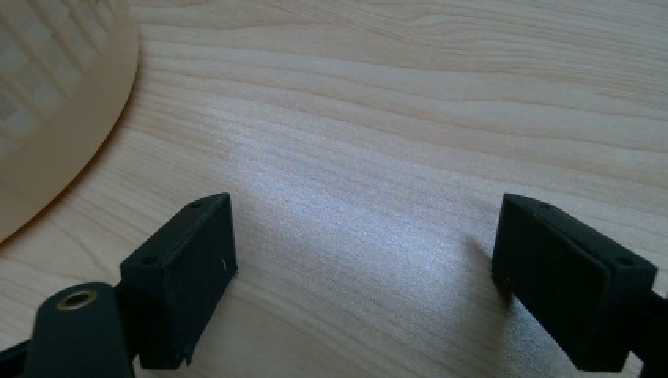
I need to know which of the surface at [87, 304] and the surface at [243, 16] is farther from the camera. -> The surface at [243, 16] lies farther out.
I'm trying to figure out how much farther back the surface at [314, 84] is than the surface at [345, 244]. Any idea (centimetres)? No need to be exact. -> Looks like 3cm.
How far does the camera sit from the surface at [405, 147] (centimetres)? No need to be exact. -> 13cm from the camera.
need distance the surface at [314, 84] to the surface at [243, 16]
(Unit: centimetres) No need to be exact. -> They're about 6cm apart.
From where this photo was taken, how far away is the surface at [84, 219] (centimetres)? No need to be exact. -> It's roughly 11cm from the lens.
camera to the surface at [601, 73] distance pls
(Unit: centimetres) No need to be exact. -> Roughly 14cm.
